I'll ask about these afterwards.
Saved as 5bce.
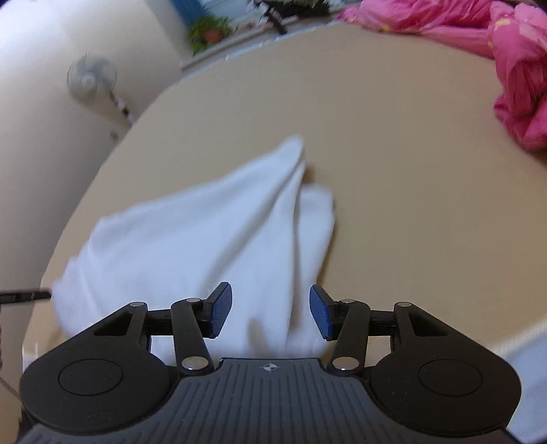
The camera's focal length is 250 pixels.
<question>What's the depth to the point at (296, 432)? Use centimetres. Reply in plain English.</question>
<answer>The estimated depth of the point at (296, 432) from the camera is 4 centimetres.</answer>
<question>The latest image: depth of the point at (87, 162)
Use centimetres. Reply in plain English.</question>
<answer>The point at (87, 162) is at a depth of 156 centimetres.</answer>
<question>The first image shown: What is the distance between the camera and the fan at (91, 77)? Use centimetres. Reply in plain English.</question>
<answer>The camera sees the fan at (91, 77) at a depth of 130 centimetres.</answer>
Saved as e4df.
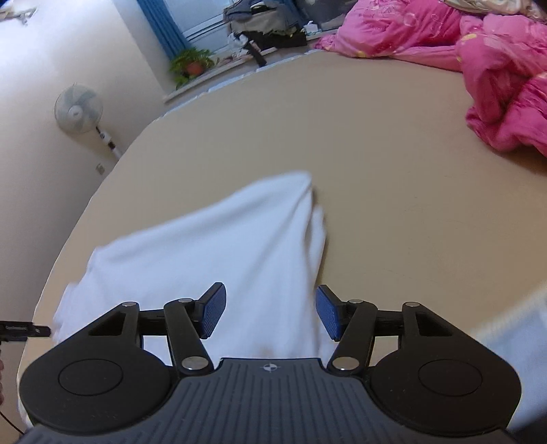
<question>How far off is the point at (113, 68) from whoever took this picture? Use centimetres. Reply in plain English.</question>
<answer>From the lens, the point at (113, 68) is about 143 centimetres away.</answer>
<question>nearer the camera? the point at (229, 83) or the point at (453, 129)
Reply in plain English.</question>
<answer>Between the point at (229, 83) and the point at (453, 129), the lens is nearest to the point at (453, 129).</answer>
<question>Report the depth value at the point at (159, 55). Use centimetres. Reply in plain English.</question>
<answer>Looking through the camera, the point at (159, 55) is about 172 centimetres away.</answer>
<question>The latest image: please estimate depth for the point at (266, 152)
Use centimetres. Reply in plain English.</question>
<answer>Seen from the camera, the point at (266, 152) lies at a depth of 53 centimetres.</answer>
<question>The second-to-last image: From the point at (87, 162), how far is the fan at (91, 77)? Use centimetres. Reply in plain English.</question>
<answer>The distance of the point at (87, 162) from the fan at (91, 77) is about 69 centimetres.</answer>
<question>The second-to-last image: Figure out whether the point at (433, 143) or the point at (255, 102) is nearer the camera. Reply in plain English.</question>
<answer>Comparing the point at (255, 102) with the point at (433, 143), the nearer to the camera is the point at (433, 143).</answer>
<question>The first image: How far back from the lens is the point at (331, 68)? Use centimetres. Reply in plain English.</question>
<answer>The estimated depth of the point at (331, 68) from the camera is 58 centimetres.</answer>
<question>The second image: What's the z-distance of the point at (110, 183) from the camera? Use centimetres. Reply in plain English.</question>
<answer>The depth at the point at (110, 183) is 90 centimetres.</answer>
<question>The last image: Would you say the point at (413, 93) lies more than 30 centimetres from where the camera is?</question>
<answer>Yes.</answer>
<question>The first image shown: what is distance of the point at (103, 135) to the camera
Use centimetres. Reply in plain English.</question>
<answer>The distance from the camera to the point at (103, 135) is 169 centimetres.</answer>
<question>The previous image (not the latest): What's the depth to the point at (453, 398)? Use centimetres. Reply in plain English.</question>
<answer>The camera is separated from the point at (453, 398) by 4 centimetres.</answer>
